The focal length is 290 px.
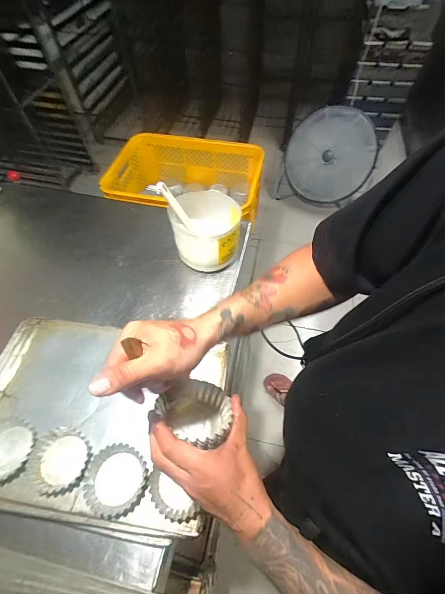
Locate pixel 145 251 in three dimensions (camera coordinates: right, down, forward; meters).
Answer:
(-0.218, -0.128, 0.803)

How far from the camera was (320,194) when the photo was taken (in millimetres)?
1801

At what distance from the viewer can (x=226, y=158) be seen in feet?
3.51

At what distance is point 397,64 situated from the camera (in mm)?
1861

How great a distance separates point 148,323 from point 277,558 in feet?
0.89

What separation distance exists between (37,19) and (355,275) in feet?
7.76

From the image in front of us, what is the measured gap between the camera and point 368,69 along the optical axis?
1780mm

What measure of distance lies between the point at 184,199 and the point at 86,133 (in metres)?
1.99

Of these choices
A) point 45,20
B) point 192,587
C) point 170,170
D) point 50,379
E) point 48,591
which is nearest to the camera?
point 48,591

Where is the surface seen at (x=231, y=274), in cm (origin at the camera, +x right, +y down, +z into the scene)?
(2.3, -6.0, 76.1)

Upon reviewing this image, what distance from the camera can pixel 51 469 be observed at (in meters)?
0.50

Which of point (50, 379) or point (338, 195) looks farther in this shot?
point (338, 195)

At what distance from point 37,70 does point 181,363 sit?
2.18 metres

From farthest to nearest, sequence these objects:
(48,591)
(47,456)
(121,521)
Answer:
1. (47,456)
2. (121,521)
3. (48,591)

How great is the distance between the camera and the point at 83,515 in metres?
0.47

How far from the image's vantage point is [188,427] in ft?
1.22

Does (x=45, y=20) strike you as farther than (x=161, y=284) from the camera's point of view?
Yes

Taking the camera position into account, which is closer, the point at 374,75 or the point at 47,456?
the point at 47,456

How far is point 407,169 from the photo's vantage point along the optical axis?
11.12 inches

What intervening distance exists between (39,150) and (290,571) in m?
2.43

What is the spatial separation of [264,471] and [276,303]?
3.699 feet

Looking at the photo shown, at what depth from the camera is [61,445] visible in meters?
0.53

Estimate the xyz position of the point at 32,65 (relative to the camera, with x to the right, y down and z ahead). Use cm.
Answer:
(-107.7, -131.1, 161.4)
